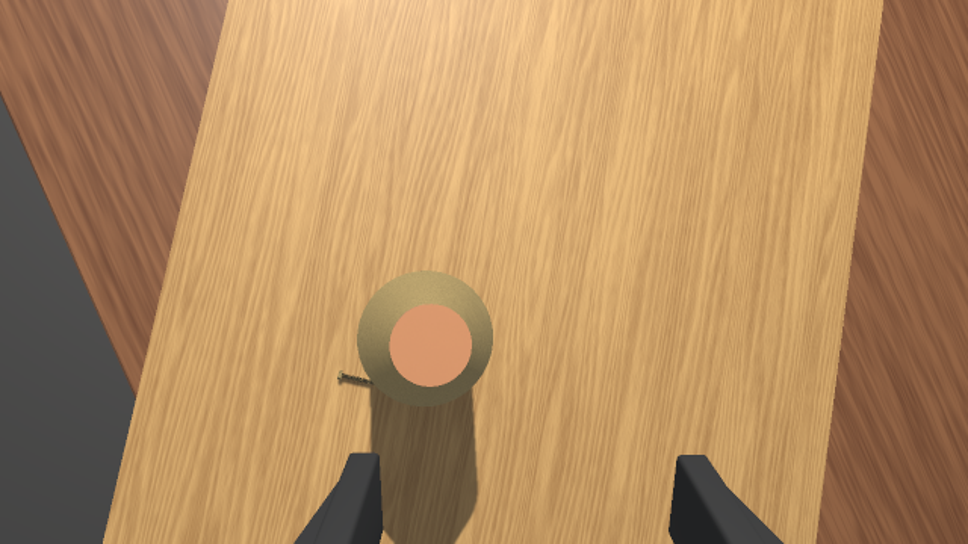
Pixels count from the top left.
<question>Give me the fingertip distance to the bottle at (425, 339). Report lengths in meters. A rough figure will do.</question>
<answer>roughly 0.09 m</answer>
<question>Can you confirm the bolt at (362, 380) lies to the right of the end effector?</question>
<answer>no</answer>
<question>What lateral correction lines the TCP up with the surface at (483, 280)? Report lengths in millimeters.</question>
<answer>10 mm left</answer>
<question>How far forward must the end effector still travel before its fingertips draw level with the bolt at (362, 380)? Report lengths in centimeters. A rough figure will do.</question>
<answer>roughly 18 cm</answer>
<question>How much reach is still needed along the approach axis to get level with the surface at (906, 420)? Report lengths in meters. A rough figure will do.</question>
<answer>roughly 0.23 m</answer>
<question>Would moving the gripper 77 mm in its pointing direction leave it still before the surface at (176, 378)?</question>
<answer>yes</answer>
